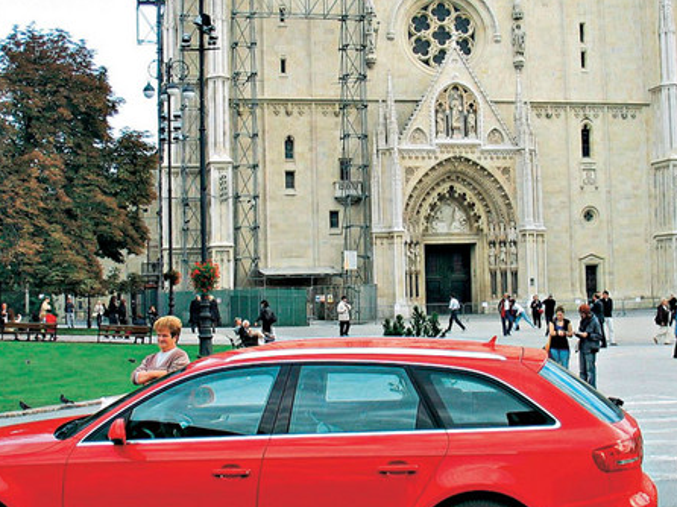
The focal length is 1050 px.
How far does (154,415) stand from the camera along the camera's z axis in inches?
240

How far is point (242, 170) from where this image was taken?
48.7 meters

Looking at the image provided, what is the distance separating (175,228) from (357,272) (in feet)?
42.1

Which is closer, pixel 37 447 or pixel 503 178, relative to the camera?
pixel 37 447

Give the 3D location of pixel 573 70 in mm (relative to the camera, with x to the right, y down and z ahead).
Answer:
(11782, -9189, 52435)

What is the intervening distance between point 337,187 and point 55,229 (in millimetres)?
13508

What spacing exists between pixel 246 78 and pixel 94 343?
19.6 meters

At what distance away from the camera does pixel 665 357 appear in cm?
2675

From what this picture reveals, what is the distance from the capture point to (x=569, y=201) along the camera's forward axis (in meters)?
52.2

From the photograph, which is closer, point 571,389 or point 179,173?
point 571,389

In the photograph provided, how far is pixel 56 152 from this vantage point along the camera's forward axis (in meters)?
43.9

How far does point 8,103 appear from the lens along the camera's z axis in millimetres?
42076

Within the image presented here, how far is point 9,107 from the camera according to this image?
4223cm

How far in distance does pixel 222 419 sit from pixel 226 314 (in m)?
38.3

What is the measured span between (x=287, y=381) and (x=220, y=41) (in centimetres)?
4301

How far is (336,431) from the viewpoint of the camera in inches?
232

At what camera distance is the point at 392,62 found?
166ft

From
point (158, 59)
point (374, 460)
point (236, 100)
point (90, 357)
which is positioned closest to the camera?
point (374, 460)

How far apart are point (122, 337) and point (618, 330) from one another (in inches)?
723

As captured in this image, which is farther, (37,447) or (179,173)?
(179,173)

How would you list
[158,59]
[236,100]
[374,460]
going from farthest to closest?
[158,59]
[236,100]
[374,460]

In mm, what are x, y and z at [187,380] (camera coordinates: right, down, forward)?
(-876, 736, 6131)

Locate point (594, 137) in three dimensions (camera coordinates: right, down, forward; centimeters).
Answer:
(1288, -585, 5259)
